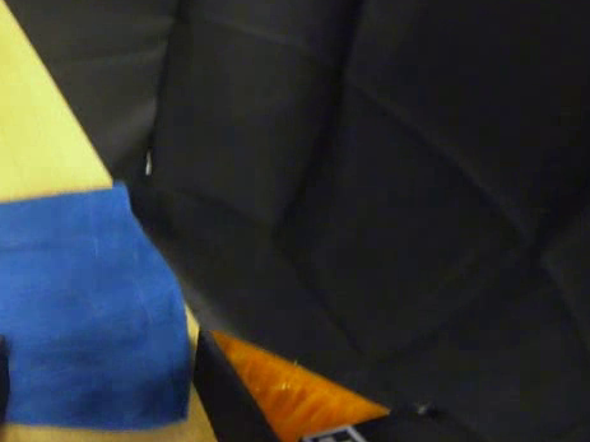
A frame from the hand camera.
[request] Say the depth of the point at x=17, y=46.
A. 137 millimetres B. 235 millimetres C. 80 millimetres D. 47 millimetres
[reply] B.
[request] How far is the point at x=340, y=83 from where the picture was taken?
A. 2293 millimetres B. 1082 millimetres C. 510 millimetres
[reply] C.
[request] How much distance lies between the point at x=340, y=83 and the point at x=17, y=46, point to point?
A. 793 millimetres B. 1608 millimetres C. 193 millimetres D. 392 millimetres
[reply] D.
[request] What's the camera's distance to the point at x=343, y=320?
A. 1308 millimetres B. 669 millimetres C. 342 millimetres
[reply] B.
[request] Report the point-to-point distance between the point at x=390, y=322 and the point at x=18, y=74.
A. 584 millimetres B. 1400 millimetres C. 904 millimetres
[reply] A.
